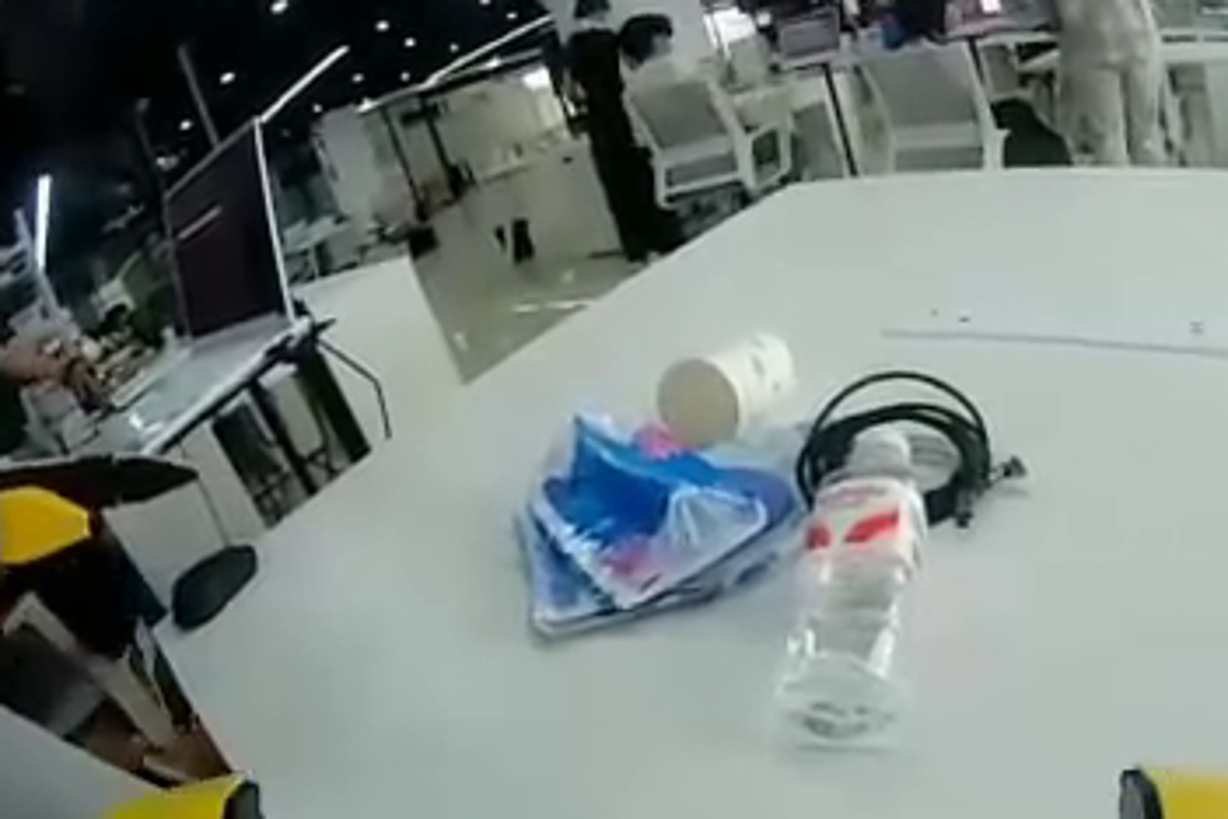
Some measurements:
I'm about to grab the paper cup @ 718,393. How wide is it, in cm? 5cm
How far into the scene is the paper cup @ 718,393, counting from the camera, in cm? 48cm
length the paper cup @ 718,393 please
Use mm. 98mm
